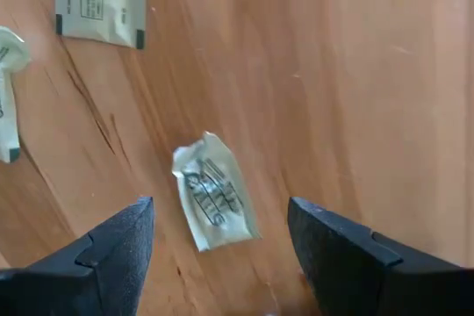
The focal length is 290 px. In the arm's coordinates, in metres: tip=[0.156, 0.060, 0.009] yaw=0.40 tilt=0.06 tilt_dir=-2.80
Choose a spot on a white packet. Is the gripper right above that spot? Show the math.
White packet: pixel (205, 169)
Spot straight below the gripper: (222, 180)
Error right in the picture ≈ -0.008 m
Error up in the picture ≈ 0.005 m
Picture right, in the arm's axes = (cos(yaw), sin(yaw)) = (cos(0.40), sin(0.40)) = (0.921, 0.389)
Picture up, in the arm's axes = (-sin(yaw), cos(yaw)) = (-0.389, 0.921)
Move = error right × picture right + error up × picture up = -0.008 × (0.921, 0.389) + 0.005 × (-0.389, 0.921) = (-0.009, 0.001) m
New position = tip + move = (0.156, 0.060) + (-0.009, 0.001) = (0.147, 0.061) m
Distance to move = √((-0.009)² + 0.001²) = 0.009 m
Lined up (within 0.02 m)? 0.009 < 0.02, so yes
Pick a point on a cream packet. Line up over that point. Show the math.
Cream packet: pixel (108, 21)
Spot straight below the gripper: (222, 180)
Error right in the picture ≈ -0.045 m
Error up in the picture ≈ 0.067 m
Picture right, in the arm's axes = (cos(yaw), sin(yaw)) = (cos(0.40), sin(0.40)) = (0.921, 0.389)
Picture up, in the arm's axes = (-sin(yaw), cos(yaw)) = (-0.389, 0.921)
Move = error right × picture right + error up × picture up = -0.045 × (0.921, 0.389) + 0.067 × (-0.389, 0.921) = (-0.068, 0.044) m
New position = tip + move = (0.156, 0.060) + (-0.068, 0.044) = (0.088, 0.104) m
Distance to move = √((-0.068)² + 0.044²) = 0.081 m
Lined up to begin with (within 0.02 m)? 0.081 ≥ 0.02, so no
